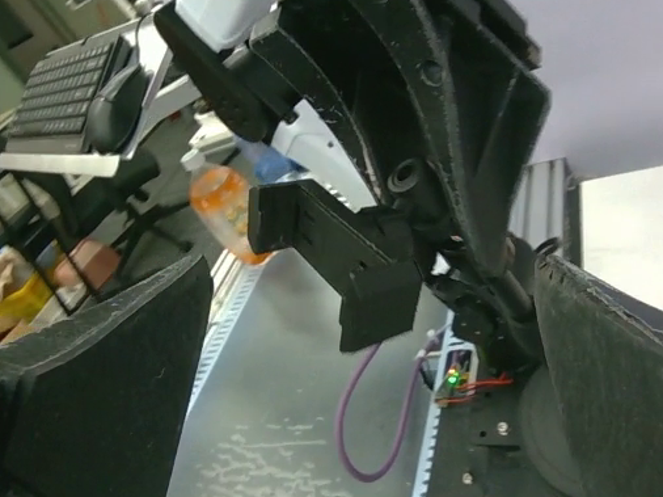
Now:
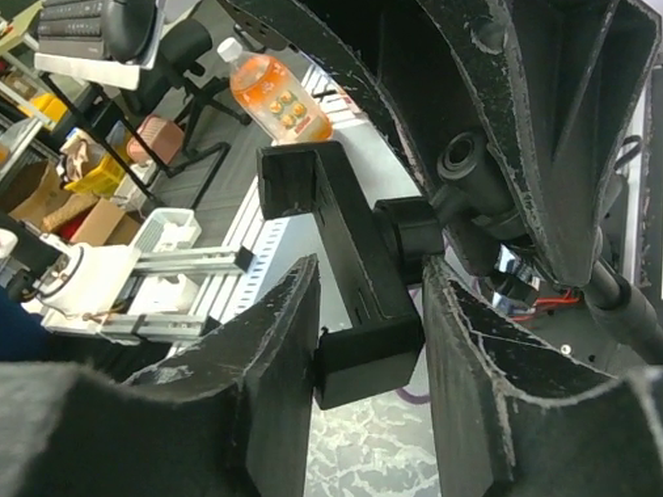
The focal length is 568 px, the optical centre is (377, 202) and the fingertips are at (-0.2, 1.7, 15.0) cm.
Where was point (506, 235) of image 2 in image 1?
[439, 237]
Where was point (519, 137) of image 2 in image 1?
[451, 147]
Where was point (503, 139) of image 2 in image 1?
[440, 150]
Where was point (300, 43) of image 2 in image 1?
[299, 84]
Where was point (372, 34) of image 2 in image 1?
[351, 84]
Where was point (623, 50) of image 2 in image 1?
[524, 111]
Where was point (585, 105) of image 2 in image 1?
[497, 141]
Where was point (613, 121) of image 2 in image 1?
[518, 156]
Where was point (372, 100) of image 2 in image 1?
[347, 130]
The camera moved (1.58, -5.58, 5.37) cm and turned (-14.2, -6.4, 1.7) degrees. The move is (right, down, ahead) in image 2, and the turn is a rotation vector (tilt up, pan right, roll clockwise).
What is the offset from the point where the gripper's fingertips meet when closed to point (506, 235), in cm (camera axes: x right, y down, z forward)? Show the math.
Match in image 1: (439, 237)
Lens distortion: small
Without the rotation = (439, 237) rotated by (14.2, 6.4, -1.7) degrees = (505, 91)
Parallax in y = 91 - 235 = -144 px
Pixels from centre = 91 - 202 = -111 px
Depth = (focal length * move down - pixels from centre * move ahead) / parallax = (568 * (-5.58) - (-111) * 5.37) / (-144) = (-3169.44 - (-596.07)) / (-144) = -2573.37 / (-144) = 17.9 cm
Right of the camera = (x - centre x) * depth / focal length = (506 - 377) * 17.9 / 568 = 4.1 cm
Down from the camera = (y - centre y) * depth / focal length = (235 - 202) * 17.9 / 568 = 1.0 cm
Offset = (right, down, depth) - fingertips = (4.1, 1.0, 17.9) - (-0.2, 1.7, 15.0) = (4.3, -0.7, 2.9) cm
Between the fingers? no
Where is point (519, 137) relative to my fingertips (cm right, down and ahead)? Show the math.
Match in image 1: (451, 147)
Lens distortion: small
Without the rotation = (451, 147) rotated by (14.2, 6.4, -1.7) degrees = (519, -8)
Parallax in y = -8 - 137 = -145 px
Pixels from centre = -8 - 202 = -210 px
Depth = (focal length * move down - pixels from centre * move ahead) / parallax = (568 * (-5.58) - (-210) * 5.37) / (-145) = (-3169.44 - (-1127.7)) / (-145) = -2041.74 / (-145) = 14.1 cm
Right of the camera = (x - centre x) * depth / focal length = (519 - 377) * 14.1 / 568 = 3.5 cm
Down from the camera = (y - centre y) * depth / focal length = (137 - 202) * 14.1 / 568 = -1.6 cm
Offset = (right, down, depth) - fingertips = (3.5, -1.6, 14.1) - (-0.2, 1.7, 15.0) = (3.7, -3.3, -0.9) cm
Between the fingers? no
